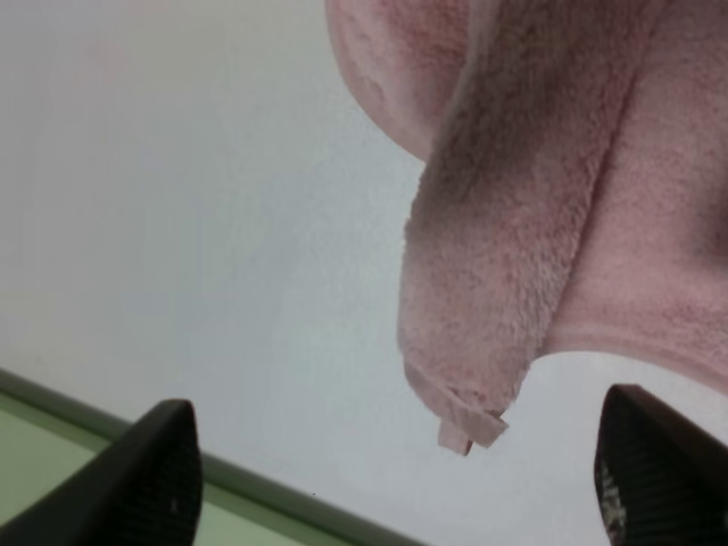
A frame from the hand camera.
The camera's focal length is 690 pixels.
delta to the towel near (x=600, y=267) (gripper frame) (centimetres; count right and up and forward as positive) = +4.7, +1.9, +3.8
